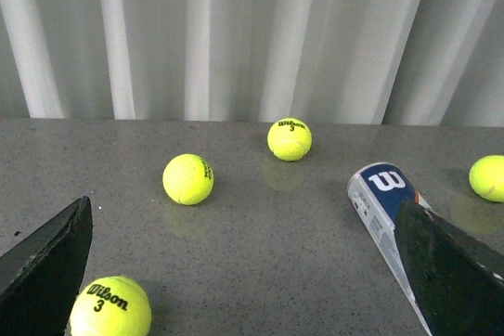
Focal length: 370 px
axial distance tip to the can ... 25.9 centimeters
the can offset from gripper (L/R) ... 19.0 centimeters to the right
